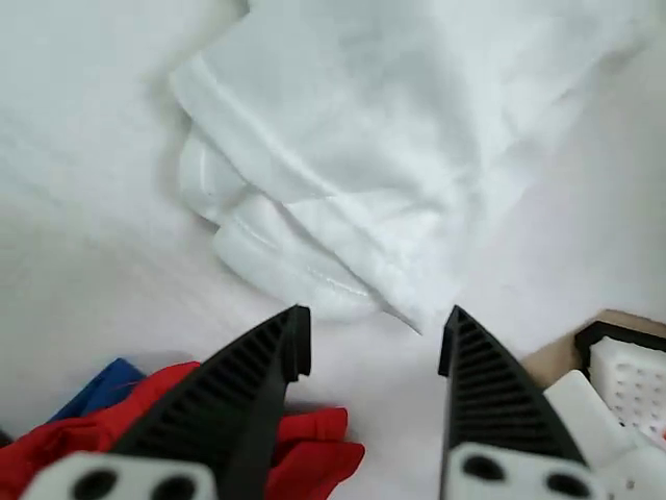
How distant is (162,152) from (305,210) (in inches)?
2.44

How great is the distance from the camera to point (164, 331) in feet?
0.74

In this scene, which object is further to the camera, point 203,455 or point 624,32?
point 624,32

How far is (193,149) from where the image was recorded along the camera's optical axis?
0.19 m

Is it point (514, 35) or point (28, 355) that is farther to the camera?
point (28, 355)

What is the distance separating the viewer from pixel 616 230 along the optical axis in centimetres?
21.2

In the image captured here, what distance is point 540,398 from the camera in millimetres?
91

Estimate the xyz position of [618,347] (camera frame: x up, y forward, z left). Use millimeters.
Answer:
(-46, 226, -137)

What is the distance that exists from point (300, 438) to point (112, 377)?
94mm

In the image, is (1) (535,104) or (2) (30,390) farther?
(2) (30,390)

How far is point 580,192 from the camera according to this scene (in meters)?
0.20

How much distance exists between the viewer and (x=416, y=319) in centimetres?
22.2

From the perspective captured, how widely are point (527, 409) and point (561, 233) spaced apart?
0.14 meters

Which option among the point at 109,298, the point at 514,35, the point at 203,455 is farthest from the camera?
the point at 109,298

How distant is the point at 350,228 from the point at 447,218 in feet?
0.14

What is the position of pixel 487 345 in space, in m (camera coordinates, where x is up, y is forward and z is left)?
(-0.022, 0.110, -0.036)

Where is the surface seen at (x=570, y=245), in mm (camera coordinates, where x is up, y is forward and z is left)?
(3, 214, -108)

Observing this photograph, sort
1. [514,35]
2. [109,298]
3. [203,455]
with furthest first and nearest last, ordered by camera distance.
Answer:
[109,298]
[514,35]
[203,455]

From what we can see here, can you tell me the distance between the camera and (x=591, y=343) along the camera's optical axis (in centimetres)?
23.4

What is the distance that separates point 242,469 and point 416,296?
0.15 metres

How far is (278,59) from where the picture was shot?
0.18 m

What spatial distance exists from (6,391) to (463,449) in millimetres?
252

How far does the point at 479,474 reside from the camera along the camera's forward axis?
0.244 ft
